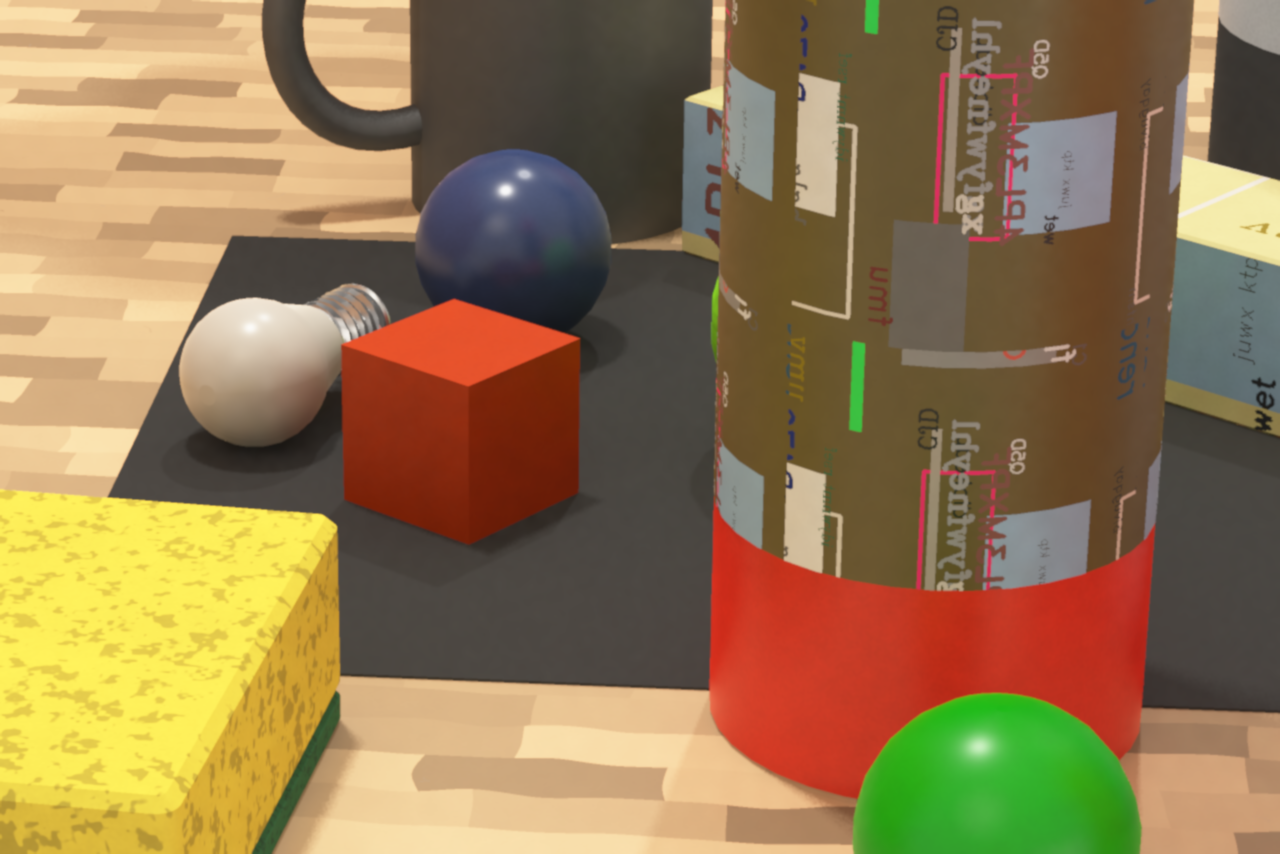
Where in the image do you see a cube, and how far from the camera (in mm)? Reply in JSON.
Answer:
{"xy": [460, 420], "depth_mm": 707}

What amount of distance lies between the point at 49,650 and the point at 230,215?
318mm

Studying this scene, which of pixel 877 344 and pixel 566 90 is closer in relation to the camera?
pixel 877 344

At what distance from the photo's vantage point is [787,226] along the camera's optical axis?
0.594 m

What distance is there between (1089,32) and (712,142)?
11.16 inches

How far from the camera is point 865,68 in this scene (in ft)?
1.887

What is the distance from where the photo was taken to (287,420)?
2.449ft

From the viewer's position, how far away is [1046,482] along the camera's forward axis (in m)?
0.601

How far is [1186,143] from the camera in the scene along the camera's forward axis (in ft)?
3.119

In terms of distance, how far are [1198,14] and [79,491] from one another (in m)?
0.440

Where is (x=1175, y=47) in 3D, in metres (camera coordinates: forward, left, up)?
(0.590, -0.085, 0.060)

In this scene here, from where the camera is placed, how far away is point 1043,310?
58.9 cm

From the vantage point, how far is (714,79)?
3.266 feet

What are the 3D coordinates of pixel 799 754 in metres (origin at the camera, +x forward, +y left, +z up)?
(0.626, -0.027, -0.055)

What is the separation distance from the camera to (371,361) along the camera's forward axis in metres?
0.717

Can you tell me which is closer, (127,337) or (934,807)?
(934,807)

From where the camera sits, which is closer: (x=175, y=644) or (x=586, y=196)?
(x=175, y=644)

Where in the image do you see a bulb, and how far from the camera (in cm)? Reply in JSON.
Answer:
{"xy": [271, 362], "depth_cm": 74.1}

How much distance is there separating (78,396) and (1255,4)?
30.2cm
